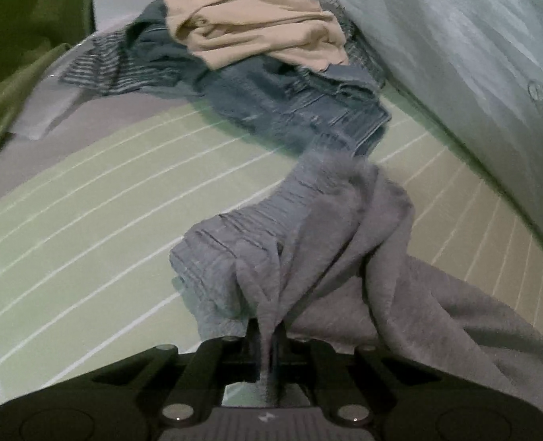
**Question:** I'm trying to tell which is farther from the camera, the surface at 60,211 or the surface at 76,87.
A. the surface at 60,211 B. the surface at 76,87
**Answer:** B. the surface at 76,87

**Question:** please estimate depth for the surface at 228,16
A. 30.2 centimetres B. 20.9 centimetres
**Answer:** A. 30.2 centimetres

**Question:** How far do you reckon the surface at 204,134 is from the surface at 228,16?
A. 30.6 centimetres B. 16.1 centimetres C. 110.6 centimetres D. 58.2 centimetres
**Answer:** B. 16.1 centimetres

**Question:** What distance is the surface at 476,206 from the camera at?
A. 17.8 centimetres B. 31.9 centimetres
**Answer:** B. 31.9 centimetres

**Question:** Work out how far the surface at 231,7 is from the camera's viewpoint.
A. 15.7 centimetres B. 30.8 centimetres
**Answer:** B. 30.8 centimetres

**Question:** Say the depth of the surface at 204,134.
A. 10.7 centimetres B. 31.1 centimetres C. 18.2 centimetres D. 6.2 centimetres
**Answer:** B. 31.1 centimetres

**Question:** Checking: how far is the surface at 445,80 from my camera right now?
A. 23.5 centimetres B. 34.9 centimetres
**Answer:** B. 34.9 centimetres

